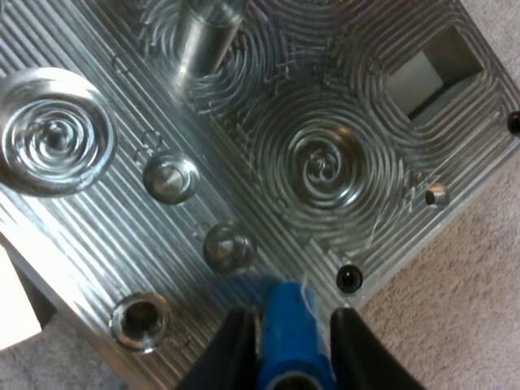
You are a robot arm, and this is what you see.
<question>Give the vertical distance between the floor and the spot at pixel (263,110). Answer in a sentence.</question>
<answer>It's 2.3 inches up.</answer>
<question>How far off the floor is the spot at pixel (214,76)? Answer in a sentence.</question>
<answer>Its height is 2.3 inches.</answer>
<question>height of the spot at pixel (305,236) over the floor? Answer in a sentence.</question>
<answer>It's 2.3 inches up.</answer>
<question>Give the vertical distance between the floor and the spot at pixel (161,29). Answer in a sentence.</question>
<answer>Its height is 2.3 inches.</answer>
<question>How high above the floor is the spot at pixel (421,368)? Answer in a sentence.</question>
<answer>Its height is 0.0 inches.</answer>
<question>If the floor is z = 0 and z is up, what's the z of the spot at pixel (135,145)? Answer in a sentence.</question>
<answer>It's 2.3 inches up.</answer>
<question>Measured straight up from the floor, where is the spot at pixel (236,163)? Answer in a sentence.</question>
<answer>It's 2.3 inches up.</answer>
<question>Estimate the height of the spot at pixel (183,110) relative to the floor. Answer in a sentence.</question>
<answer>It's 2.3 inches up.</answer>
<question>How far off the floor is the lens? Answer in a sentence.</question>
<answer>The camera is at 8.8 inches.</answer>
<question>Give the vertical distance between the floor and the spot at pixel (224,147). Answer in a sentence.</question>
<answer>It's 2.3 inches up.</answer>
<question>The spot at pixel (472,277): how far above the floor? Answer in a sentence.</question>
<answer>It's 0.0 inches up.</answer>
